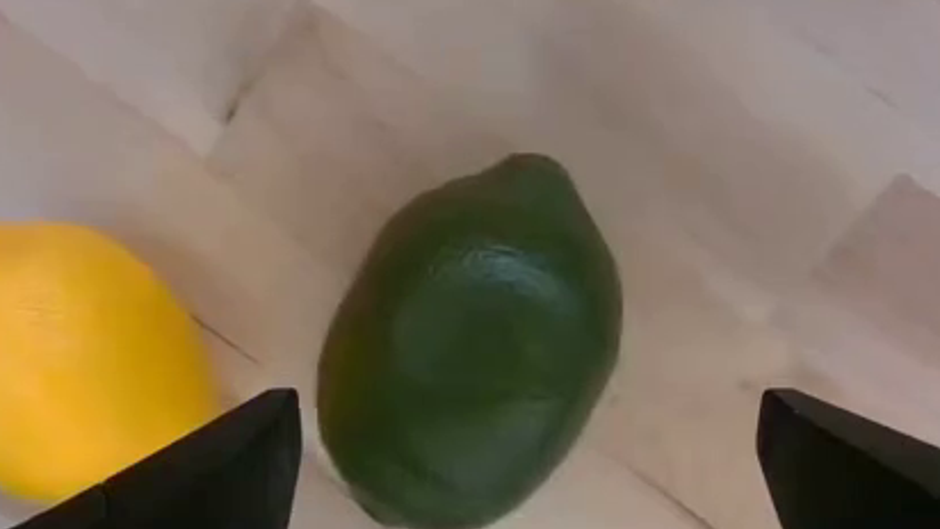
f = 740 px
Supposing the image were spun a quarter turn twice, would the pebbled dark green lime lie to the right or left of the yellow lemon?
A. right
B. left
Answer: B.
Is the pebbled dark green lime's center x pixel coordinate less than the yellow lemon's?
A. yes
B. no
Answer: B.
